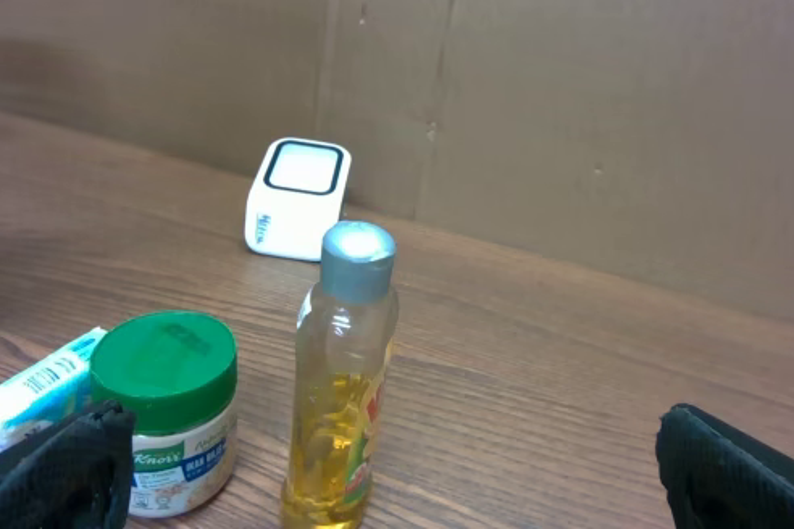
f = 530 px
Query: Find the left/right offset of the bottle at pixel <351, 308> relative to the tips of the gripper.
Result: 0.024 metres to the left
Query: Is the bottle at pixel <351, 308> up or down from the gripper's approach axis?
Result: down
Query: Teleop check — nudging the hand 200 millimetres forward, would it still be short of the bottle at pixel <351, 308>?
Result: no
